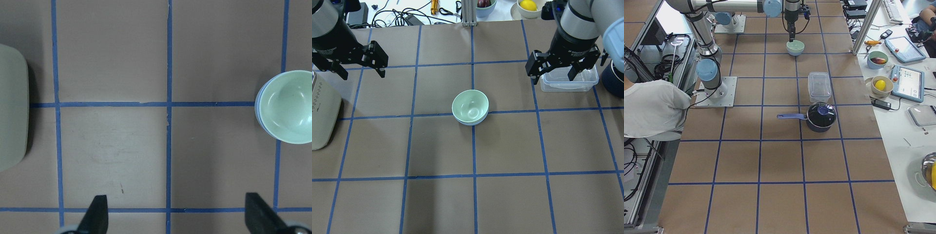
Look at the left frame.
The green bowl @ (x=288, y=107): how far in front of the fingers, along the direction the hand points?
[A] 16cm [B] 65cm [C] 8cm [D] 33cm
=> D
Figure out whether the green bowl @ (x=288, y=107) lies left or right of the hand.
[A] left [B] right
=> B
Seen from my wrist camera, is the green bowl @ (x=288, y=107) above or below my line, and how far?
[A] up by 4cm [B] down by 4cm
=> A
